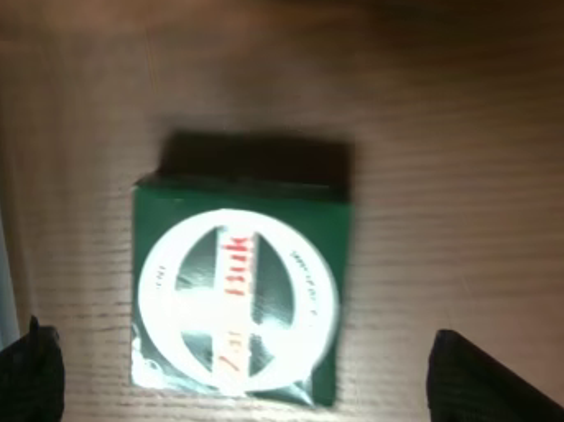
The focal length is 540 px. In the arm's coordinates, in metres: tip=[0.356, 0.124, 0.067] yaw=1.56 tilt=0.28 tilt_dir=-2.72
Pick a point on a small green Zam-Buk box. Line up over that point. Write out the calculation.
Small green Zam-Buk box: pixel (240, 242)
Spot straight below the gripper: (269, 268)
Error right in the image ≈ -0.007 m
Error up in the image ≈ 0.007 m
Image right, in the arm's axes = (cos(yaw), sin(yaw)) = (cos(1.56), sin(1.56)) = (0.011, 1.000)
Image up, in the arm's axes = (-sin(yaw), cos(yaw)) = (-1.000, 0.011)
Move = error right × image right + error up × image up = -0.007 × (0.011, 1.000) + 0.007 × (-1.000, 0.011) = (-0.007, -0.007) m
Goal = tip + move = (0.356, 0.124) + (-0.007, -0.007) = (0.349, 0.117) m
Length of the move = √((-0.007)² + (-0.007)²) = 0.010 m
Lined up already (within 0.02 m)? 0.010 < 0.02, so yes
